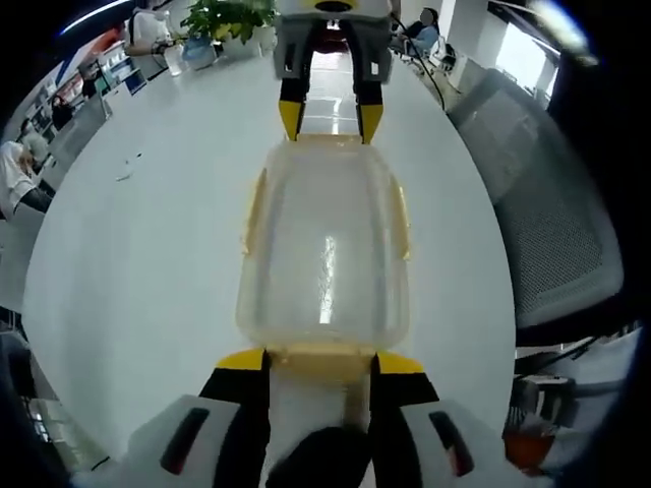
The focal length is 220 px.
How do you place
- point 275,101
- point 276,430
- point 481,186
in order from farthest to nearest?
point 275,101
point 481,186
point 276,430

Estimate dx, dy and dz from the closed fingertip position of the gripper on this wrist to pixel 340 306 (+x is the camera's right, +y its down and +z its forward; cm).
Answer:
(1.7, -0.7, 4.3)

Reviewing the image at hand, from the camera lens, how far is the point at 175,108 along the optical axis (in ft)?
1.082

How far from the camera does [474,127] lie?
293 millimetres

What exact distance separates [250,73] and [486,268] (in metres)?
0.629

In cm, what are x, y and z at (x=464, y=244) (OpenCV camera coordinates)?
(15.7, -0.8, 20.0)

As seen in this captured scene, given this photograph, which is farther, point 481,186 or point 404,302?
point 481,186

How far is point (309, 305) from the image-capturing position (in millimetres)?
167

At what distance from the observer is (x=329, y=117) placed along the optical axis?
280mm

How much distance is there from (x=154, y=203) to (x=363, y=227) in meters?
0.260

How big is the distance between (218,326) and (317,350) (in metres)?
0.103

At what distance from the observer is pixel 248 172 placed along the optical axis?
229mm

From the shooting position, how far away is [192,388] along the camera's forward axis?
5.37 inches

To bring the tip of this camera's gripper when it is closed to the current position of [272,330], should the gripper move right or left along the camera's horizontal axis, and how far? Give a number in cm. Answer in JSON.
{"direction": "left", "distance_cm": 3.7}

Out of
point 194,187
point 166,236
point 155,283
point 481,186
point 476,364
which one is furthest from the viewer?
point 481,186

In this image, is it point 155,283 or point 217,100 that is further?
point 217,100

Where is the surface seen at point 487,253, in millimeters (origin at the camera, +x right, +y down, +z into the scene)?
(193, 2, 197)

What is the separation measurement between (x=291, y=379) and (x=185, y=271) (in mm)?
139

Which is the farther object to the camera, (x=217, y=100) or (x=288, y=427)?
(x=217, y=100)

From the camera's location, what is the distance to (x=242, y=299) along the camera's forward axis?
0.172m

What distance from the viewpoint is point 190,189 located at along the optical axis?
220 millimetres

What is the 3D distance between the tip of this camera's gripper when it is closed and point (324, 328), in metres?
0.036

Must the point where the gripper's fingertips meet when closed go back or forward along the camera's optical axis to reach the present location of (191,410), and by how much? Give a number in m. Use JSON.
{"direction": "back", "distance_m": 0.078}

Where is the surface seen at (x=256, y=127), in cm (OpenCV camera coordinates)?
(-9.5, -18.2, 26.8)

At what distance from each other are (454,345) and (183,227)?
0.298 metres

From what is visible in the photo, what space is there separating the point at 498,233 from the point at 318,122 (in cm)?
29.3

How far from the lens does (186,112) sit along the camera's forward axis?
1.021ft
